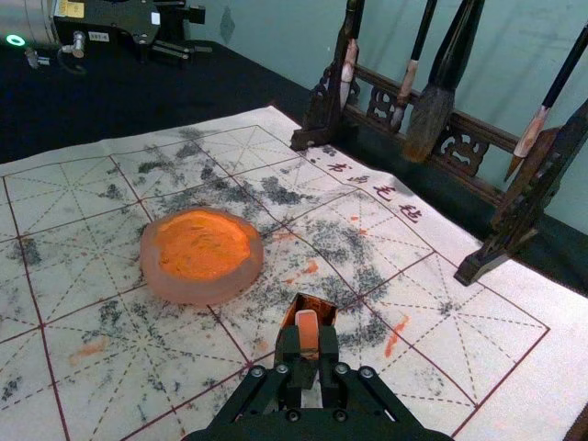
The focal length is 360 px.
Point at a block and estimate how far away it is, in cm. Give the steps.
Location: (308, 333)
Opposite edges: (306, 310), (306, 357)
Apparent size = 357 - 310 = 47 px
Actual size ≈ 2.0 cm
Distance from the camera = focal length · actual size / apparent size = 360 · 2.0 / 47 = 15.3 cm
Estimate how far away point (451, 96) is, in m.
0.296
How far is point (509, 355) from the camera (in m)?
0.245
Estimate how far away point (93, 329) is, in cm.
23.4
